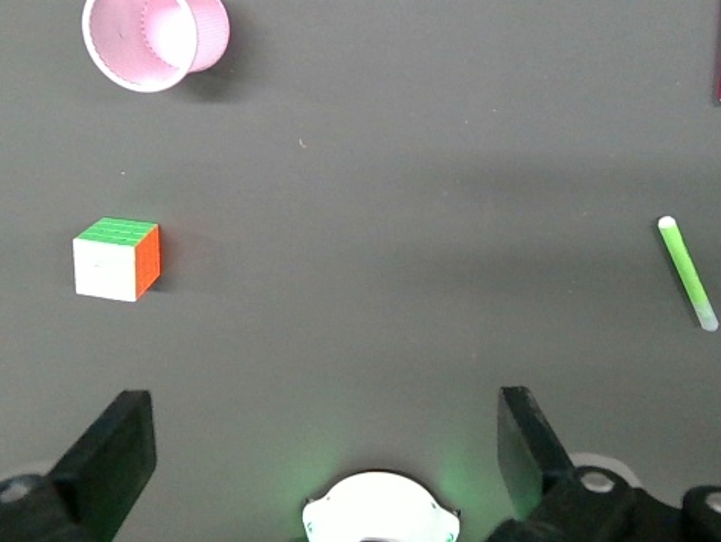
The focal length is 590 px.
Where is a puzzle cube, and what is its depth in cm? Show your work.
Location: (119, 251)
Endpoints: (75, 259), (158, 259)
Size in the image = 158 - 75 = 83 px
Actual size: about 7.8 cm
Depth = focal length * actual size / size in the image = 590 * 7.8 / 83 = 55.4 cm
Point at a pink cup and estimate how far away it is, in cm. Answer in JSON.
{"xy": [155, 29], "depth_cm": 54.1}
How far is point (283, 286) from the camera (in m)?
0.623
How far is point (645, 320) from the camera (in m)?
0.600
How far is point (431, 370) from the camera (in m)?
0.642
